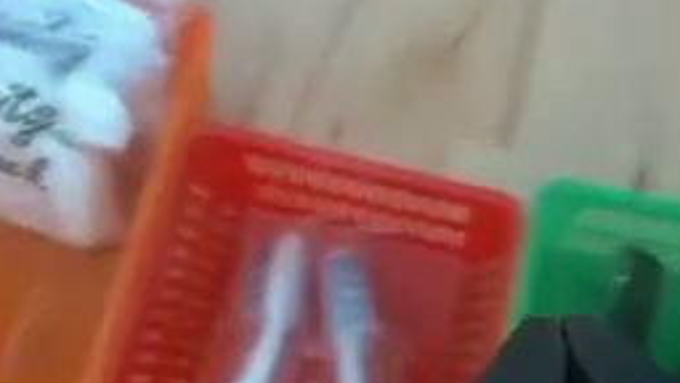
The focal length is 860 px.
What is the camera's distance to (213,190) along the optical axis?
307mm

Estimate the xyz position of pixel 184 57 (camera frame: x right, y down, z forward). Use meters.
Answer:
(-0.048, -0.043, 0.289)

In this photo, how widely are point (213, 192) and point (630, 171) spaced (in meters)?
0.155

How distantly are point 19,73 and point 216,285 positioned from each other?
96 millimetres

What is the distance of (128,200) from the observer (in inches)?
12.01

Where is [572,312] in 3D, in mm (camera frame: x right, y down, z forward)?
(82, 43, 293)

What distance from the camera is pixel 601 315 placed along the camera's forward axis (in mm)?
287

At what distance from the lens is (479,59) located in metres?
0.338

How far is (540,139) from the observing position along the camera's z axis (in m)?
0.328

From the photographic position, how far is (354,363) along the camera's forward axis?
29.5 centimetres

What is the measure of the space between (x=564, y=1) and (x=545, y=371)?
0.923 feet

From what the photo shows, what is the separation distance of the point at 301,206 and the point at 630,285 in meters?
0.120

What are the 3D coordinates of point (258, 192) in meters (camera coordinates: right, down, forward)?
(-0.027, 0.001, 0.314)

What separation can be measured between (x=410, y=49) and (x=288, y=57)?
0.157 feet

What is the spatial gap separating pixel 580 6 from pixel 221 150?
0.509ft

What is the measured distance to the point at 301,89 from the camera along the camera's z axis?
343 mm

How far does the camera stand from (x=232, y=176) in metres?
0.304

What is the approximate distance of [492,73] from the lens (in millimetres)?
336
